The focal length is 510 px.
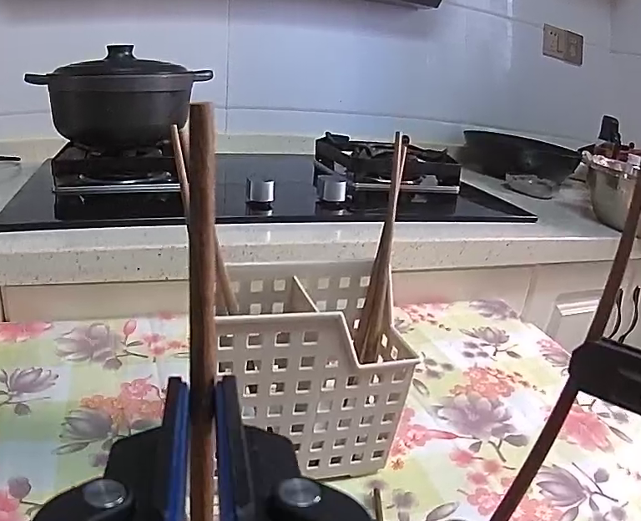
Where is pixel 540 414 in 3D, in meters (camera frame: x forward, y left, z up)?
(0.473, -0.229, -0.149)

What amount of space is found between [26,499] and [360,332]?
0.27 meters

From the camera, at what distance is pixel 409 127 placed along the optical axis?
1.25 metres

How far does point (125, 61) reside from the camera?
2.278 ft

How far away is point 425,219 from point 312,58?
0.57 m

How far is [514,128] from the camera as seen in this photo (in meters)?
1.35

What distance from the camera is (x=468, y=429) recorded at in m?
0.45

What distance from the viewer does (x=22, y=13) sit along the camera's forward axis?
85.1 centimetres

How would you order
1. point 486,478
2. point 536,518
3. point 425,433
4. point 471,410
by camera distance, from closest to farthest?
point 536,518 < point 486,478 < point 425,433 < point 471,410

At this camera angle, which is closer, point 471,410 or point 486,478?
point 486,478

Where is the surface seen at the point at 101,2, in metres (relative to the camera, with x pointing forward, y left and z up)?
(0.903, 0.427, 0.544)

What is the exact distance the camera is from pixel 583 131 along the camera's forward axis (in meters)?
1.45

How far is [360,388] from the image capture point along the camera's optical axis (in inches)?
13.22

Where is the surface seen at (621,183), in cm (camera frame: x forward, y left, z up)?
(79.7, -54.3, 13.3)

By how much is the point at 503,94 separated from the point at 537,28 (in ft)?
0.78

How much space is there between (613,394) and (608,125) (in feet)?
3.95

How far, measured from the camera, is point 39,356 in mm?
464

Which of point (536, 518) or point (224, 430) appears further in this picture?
point (536, 518)

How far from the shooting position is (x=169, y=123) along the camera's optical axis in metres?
0.73

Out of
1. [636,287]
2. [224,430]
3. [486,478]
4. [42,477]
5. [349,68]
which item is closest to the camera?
[224,430]

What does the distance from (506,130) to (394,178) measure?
43.36 inches

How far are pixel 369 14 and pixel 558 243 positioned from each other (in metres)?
0.70

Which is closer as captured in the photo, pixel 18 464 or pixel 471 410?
pixel 18 464
